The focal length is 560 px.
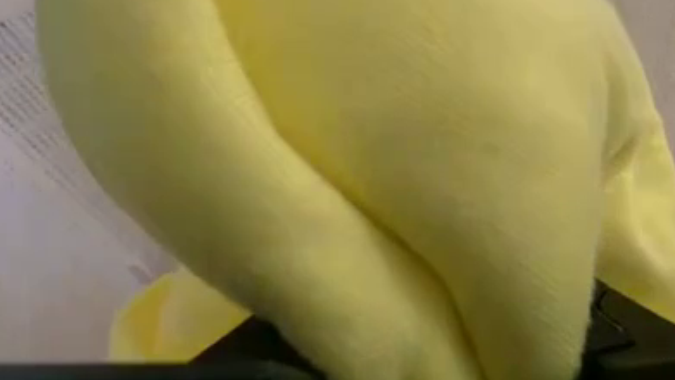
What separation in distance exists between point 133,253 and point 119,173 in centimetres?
31.6

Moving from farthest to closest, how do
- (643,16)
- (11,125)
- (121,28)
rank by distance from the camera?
(11,125) > (643,16) > (121,28)

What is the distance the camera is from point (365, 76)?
6.1 cm

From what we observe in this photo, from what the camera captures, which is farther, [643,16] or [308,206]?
[643,16]

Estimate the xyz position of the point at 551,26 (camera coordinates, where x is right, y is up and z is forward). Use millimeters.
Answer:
(25, 19, 62)

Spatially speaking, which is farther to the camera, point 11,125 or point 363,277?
point 11,125

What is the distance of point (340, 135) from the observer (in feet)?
0.21

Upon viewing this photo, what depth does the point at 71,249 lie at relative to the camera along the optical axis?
308mm

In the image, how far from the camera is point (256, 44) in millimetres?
62

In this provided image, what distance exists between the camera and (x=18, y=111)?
0.28 meters

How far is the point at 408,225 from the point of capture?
0.06 metres

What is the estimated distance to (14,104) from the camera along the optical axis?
27.5 cm

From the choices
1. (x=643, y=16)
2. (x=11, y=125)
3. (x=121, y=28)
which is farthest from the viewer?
(x=11, y=125)

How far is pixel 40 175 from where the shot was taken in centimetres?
29.8

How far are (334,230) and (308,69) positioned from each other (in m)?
0.02

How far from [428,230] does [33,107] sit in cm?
27.4

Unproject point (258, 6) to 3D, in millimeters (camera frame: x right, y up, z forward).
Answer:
(-9, 21, 61)

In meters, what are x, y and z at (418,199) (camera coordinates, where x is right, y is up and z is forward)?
(0.009, -0.001, 0.062)

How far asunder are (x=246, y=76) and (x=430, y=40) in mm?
21

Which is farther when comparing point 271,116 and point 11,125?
point 11,125

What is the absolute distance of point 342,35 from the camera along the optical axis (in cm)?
6.0

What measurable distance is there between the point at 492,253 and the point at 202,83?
3.6cm
